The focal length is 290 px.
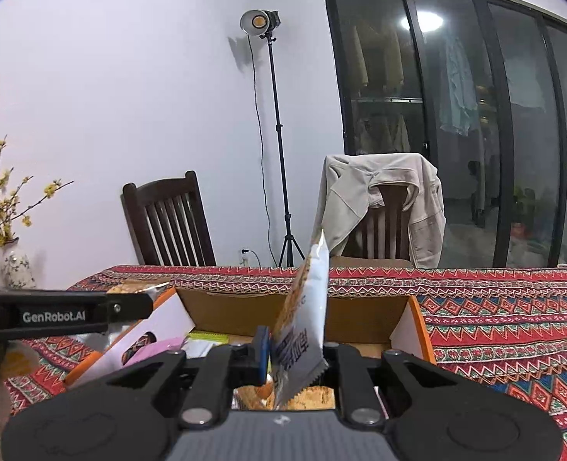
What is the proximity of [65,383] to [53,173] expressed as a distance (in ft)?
1.976

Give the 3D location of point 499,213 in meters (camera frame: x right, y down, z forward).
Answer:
(1.512, -0.167, 1.602)

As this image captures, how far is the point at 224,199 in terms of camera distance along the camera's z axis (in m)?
1.402

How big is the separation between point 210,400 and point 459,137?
7.858ft

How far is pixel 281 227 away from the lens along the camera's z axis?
1829mm

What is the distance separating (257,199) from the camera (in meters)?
1.737

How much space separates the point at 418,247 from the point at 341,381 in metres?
1.165

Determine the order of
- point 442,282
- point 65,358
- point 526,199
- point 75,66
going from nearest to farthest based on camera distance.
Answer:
point 65,358 → point 442,282 → point 75,66 → point 526,199

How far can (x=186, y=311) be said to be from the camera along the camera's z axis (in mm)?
393

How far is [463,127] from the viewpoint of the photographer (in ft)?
6.114

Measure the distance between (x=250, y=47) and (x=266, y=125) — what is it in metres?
0.549

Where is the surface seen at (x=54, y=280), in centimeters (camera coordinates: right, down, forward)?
(-57.4, 10.5, 54.2)

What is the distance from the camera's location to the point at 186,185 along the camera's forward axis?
1.100m

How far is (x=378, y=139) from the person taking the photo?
1.883 m

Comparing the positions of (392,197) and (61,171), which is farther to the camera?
(392,197)

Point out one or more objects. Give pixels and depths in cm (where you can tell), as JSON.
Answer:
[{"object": "light stand", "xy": [281, 149], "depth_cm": 170.2}, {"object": "flower vase", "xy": [14, 263]}]

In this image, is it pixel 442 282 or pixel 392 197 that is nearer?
pixel 442 282

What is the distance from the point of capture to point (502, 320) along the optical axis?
322 mm
